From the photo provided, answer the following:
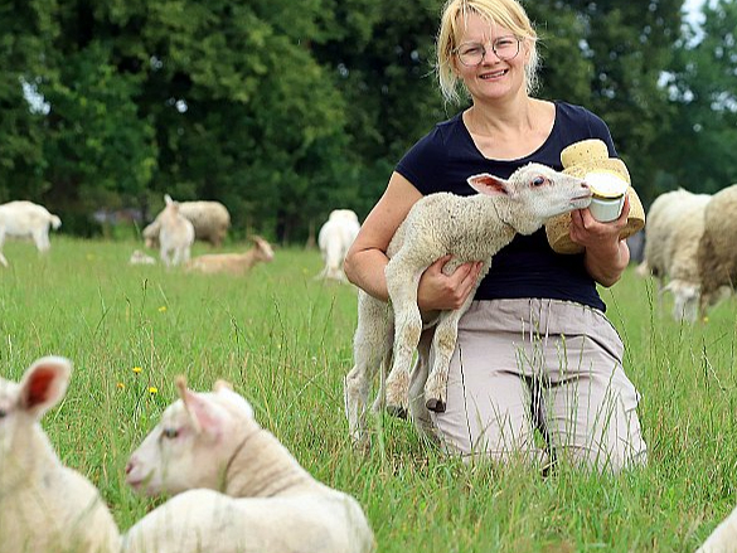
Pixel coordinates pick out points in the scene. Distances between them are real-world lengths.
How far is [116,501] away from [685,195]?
39.1 ft

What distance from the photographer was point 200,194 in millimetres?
29145

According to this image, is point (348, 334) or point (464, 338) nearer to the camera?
point (464, 338)

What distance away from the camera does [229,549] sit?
2.26 meters

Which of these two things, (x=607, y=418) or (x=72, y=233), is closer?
(x=607, y=418)

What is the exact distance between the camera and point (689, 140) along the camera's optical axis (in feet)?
126

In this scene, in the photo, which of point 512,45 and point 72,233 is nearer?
point 512,45

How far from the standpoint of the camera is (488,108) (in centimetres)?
477

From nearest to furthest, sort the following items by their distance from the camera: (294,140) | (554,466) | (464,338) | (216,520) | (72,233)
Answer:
(216,520), (554,466), (464,338), (72,233), (294,140)

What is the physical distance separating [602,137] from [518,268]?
0.67 meters

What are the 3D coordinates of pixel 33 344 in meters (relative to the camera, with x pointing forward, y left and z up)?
(5.72, 1.59, -0.32)

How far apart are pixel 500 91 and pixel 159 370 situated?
175cm

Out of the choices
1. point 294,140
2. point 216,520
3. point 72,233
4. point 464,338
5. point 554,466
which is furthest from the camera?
point 294,140

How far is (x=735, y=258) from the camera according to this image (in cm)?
1092

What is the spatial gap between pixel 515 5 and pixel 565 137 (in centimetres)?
56

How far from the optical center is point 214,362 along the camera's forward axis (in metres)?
5.26

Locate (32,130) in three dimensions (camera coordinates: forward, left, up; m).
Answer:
(23.24, 6.52, 2.83)

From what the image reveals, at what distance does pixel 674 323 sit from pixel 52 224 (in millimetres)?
12960

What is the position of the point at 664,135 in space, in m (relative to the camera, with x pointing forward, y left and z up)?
(37.79, -9.35, 4.46)

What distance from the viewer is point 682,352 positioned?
5705 millimetres

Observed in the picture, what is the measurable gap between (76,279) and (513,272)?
5.92 m

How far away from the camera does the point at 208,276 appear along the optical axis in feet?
42.4

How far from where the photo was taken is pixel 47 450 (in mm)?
2269
